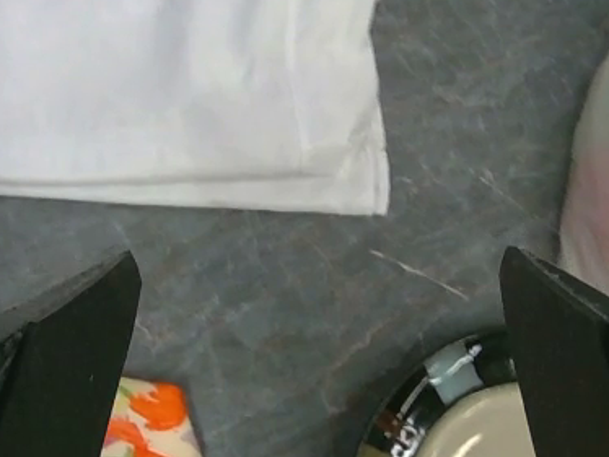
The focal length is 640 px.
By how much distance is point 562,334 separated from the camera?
0.113m

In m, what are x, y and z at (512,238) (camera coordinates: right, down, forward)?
(0.139, 0.006, 0.423)

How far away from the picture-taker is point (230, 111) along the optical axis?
0.407 m

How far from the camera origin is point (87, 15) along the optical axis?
44.8 cm

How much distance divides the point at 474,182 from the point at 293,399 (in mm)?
188

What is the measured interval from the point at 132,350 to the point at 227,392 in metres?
0.062

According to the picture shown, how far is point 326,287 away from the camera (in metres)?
0.407

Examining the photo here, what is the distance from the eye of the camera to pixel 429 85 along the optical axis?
46.2 cm

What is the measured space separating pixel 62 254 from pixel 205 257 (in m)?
0.090

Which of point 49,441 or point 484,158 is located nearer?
point 49,441

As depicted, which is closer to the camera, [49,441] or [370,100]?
[49,441]

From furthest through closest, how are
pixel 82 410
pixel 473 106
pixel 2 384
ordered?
1. pixel 473 106
2. pixel 82 410
3. pixel 2 384

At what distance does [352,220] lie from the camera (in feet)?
1.390

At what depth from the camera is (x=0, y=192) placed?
41.6cm

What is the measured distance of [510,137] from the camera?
450 millimetres

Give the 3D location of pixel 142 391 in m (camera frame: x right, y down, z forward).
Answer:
(-0.088, 0.088, 0.355)

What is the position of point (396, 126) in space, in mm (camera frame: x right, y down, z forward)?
(65, -73, 449)

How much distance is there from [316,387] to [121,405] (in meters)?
0.111

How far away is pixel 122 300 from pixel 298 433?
26.0 cm

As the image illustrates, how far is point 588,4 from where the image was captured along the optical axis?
49.5cm

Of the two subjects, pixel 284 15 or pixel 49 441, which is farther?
pixel 284 15

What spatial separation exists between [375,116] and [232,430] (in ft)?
0.731

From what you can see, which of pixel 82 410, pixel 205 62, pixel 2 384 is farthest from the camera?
pixel 205 62
